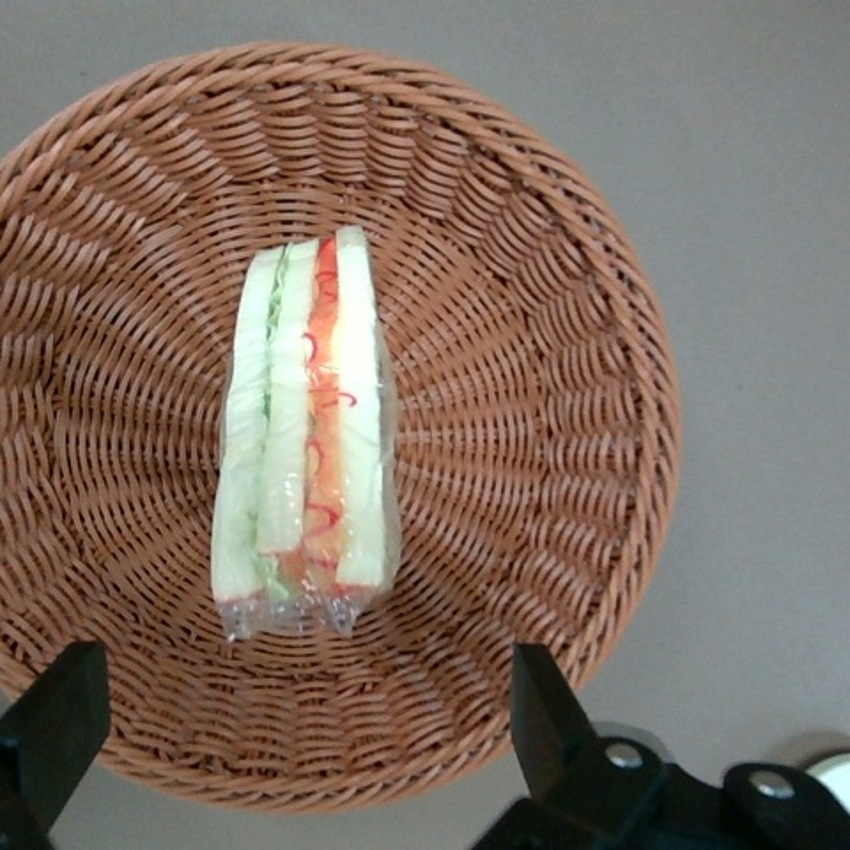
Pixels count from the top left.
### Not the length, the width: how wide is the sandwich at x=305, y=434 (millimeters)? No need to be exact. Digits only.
52

